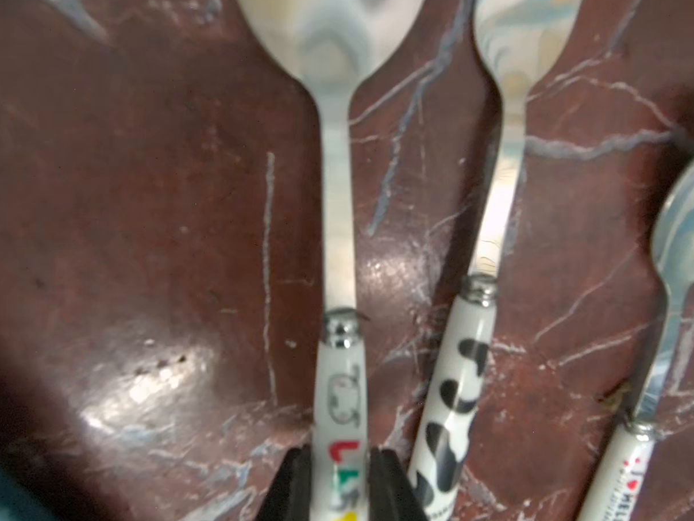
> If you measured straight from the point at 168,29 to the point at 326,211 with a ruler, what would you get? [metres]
About 0.042 m.
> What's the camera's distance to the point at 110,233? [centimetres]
Close to 7.8 cm.
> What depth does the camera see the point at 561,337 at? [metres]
Roughly 0.116 m from the viewpoint.
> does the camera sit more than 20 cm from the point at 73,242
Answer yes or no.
no
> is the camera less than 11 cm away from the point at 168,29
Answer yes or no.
yes
